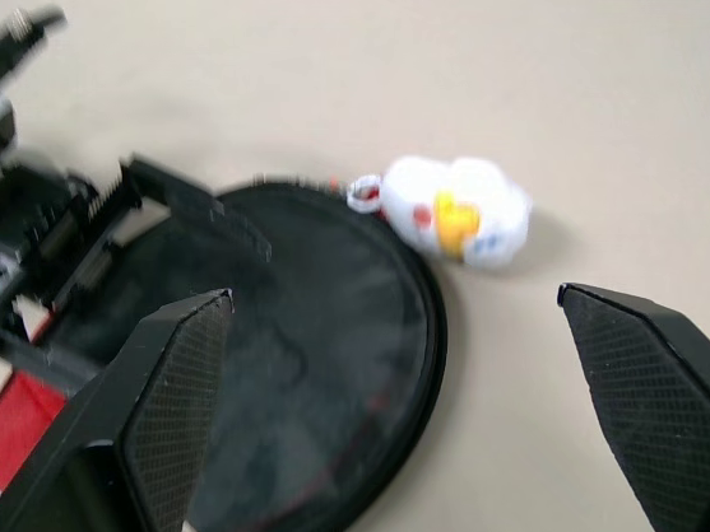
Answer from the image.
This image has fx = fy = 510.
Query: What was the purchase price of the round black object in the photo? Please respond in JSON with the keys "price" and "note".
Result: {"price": null, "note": "The purchase price cannot be determined from the photo."}
Query: From the camera, how far is the case at (x=310, y=339) (inches)? Just the number.
Result: 8.6
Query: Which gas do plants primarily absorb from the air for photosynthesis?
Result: Plants primarily absorb carbon dioxide for photosynthesis.
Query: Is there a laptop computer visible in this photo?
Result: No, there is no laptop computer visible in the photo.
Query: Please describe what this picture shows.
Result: The picture shows a round black object with a small, puffy white item bearing a yellow design beside it on a pale surface, with dark gripper fingers at the lower edges and other black items and a piece of red material at the left.
Query: Determine whether the spot at pixel (x=455, y=365) is positioned at a distance of less than 20 in from the camera. Return a boolean.
Result: True
Query: I'm wondering how far the case at (x=310, y=339) is from the spot at pixel (x=626, y=383). (Unit: inches) Just the number.
Result: 6.0
